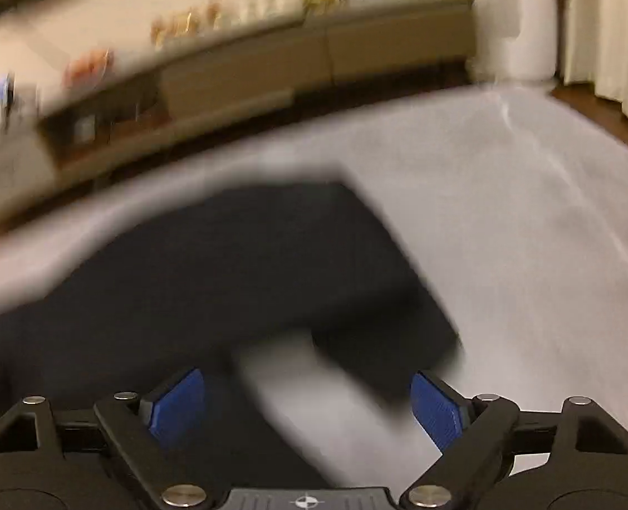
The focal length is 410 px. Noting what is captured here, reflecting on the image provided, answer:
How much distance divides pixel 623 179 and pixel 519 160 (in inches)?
3.88

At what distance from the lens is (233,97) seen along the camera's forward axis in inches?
51.58

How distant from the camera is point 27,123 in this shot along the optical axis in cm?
116.0

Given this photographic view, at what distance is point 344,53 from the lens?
1284 millimetres

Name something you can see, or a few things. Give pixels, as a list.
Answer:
- black garment (228,265)

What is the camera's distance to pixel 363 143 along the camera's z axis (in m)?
0.369

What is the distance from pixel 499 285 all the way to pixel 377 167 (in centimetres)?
15.4

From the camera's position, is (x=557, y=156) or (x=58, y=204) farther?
(x=58, y=204)

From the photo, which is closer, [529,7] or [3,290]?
[3,290]

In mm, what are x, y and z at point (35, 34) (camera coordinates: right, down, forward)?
(-1113, -912, 1220)

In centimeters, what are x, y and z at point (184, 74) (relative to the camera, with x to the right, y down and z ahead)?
(-41.7, -59.2, 121.7)

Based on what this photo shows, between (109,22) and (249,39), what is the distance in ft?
2.084

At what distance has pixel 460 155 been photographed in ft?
1.077

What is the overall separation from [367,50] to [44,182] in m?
1.263

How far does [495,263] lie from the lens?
235 mm

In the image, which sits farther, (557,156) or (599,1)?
(599,1)

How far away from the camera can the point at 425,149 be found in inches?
13.49

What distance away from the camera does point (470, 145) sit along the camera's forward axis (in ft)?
1.107
